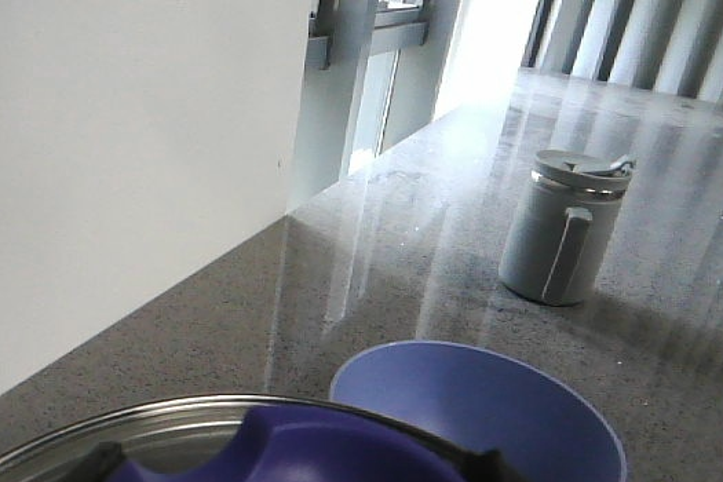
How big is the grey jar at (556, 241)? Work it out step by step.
Real size ~ 14.1 cm
Edges: (536, 301), (587, 155)
Size in the image = sqrt((587 - 536)**2 + (301 - 155)**2) = 155 px
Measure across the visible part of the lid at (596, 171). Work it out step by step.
Real size ~ 7.9 cm
Edges: (536, 167), (631, 174)
Size in the image = sqrt((631 - 536)**2 + (174 - 167)**2) = 95 px
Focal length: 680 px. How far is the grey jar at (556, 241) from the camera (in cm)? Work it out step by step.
Distance = focal length * real size / size in the image = 680 * 14.1 / 155 = 61.9 cm
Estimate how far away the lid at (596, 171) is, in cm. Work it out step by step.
Distance = focal length * real size / size in the image = 680 * 7.9 / 95 = 56.5 cm
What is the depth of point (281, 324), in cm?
52.9
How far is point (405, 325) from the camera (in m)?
0.558
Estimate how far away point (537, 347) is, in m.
0.554
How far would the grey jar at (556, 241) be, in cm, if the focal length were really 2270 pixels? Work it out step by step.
Distance = focal length * real size / size in the image = 2270 * 14.1 / 155 = 206.5 cm
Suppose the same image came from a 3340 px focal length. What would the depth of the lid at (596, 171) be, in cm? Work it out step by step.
Distance = focal length * real size / size in the image = 3340 * 7.9 / 95 = 277.7 cm
